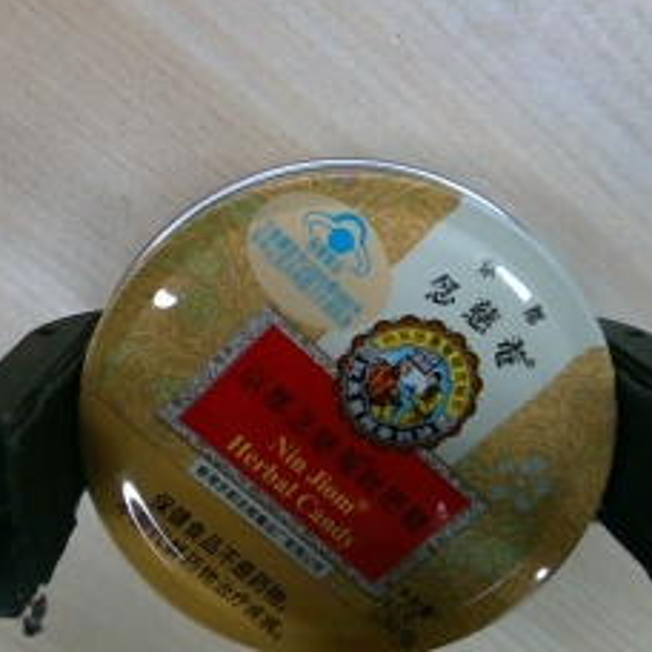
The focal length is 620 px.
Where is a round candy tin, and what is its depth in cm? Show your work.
Location: (347, 393)
Edge pixels: (81, 404), (613, 404)
Apparent span = 613 - 81 = 532 px
Real span ~ 6.2 cm
Distance from the camera = focal length * real span / apparent span = 620 * 6.2 / 532 = 7.2 cm
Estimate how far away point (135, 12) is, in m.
0.091
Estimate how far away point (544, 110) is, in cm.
9.3
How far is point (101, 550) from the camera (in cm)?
10.9
